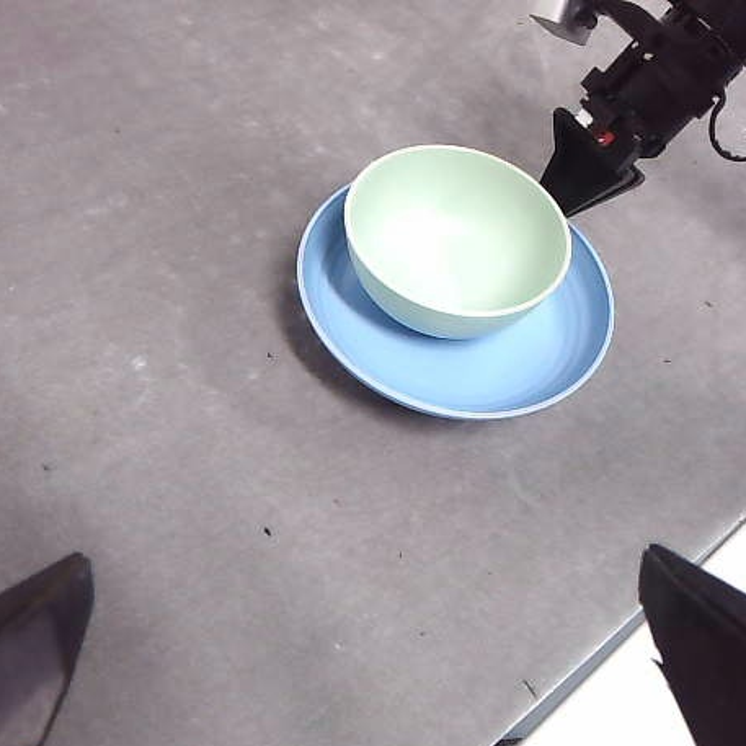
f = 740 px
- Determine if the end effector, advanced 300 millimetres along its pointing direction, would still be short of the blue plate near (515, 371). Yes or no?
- yes
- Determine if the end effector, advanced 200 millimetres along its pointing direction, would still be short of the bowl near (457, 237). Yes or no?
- yes
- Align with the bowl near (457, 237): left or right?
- right
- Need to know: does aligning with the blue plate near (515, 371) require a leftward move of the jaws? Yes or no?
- no
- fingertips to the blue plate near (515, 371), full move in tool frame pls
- right: 95 millimetres, down: 88 millimetres, forward: 361 millimetres
